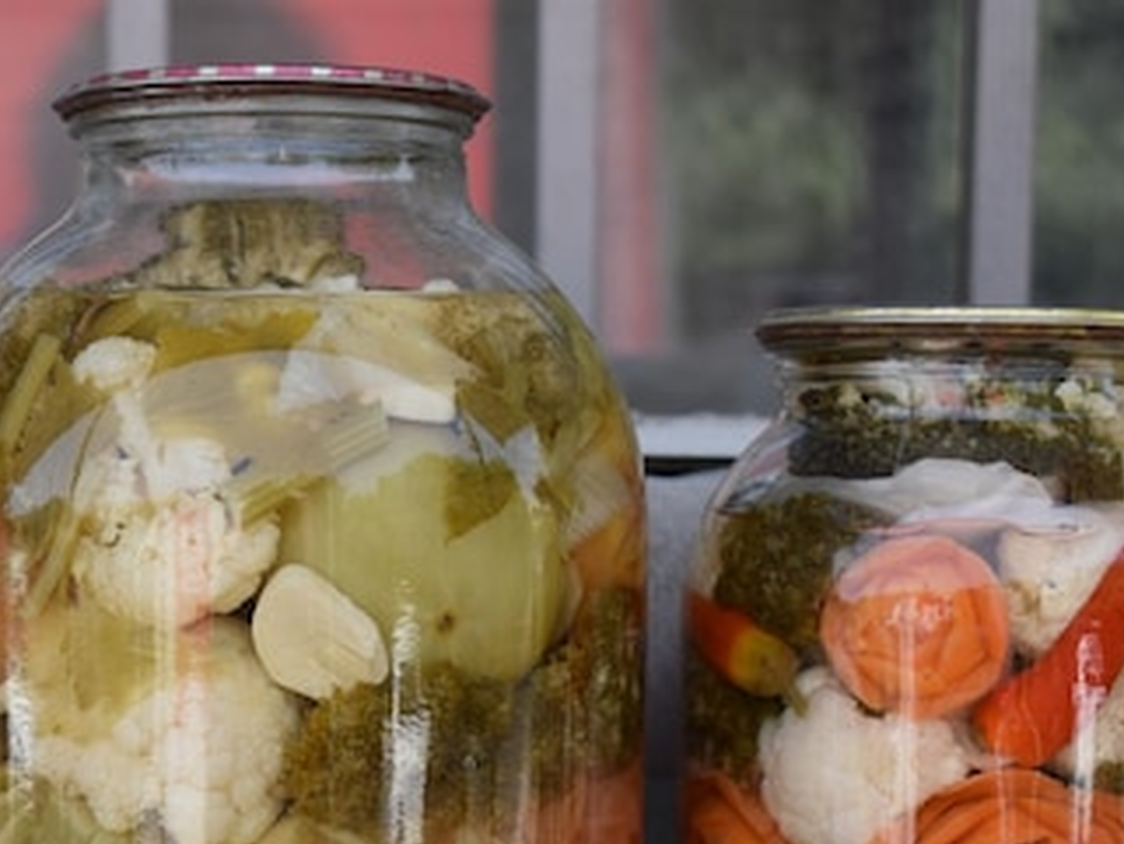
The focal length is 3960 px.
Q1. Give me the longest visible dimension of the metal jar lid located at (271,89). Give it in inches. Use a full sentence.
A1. The estimate for the length of the metal jar lid located at (271,89) is 3.3 in.

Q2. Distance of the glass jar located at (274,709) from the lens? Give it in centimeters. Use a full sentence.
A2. From the lens, the glass jar located at (274,709) is about 78.0 cm away.

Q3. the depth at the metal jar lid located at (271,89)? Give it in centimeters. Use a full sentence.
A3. From the lens, the metal jar lid located at (271,89) is about 78.8 cm away.

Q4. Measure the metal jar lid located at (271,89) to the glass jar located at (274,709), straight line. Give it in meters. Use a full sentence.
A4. distance from the metal jar lid located at (271,89) to the glass jar located at (274,709) is roughly 0.124 m

